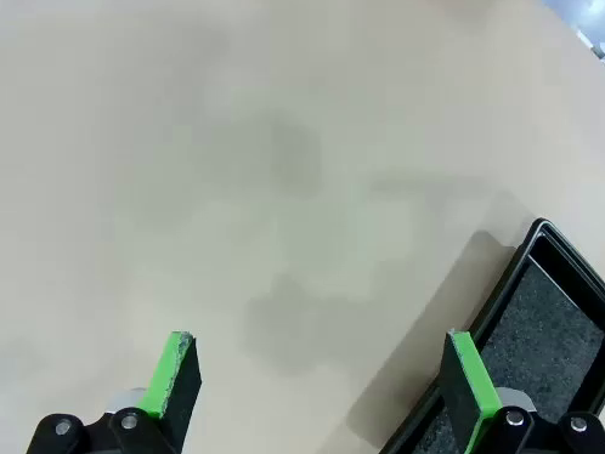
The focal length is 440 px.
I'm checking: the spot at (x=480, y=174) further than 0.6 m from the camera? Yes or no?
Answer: no
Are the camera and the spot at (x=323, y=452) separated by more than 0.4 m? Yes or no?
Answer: no
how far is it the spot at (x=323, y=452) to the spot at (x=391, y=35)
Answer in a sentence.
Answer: It's about 0.278 m.
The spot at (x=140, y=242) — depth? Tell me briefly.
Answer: Close to 0.241 m.
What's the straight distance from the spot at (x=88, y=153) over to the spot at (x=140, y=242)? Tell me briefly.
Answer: ~0.065 m
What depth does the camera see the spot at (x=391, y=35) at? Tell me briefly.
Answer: Approximately 0.280 m.
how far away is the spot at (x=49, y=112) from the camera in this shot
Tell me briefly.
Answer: Somewhere near 0.240 m.
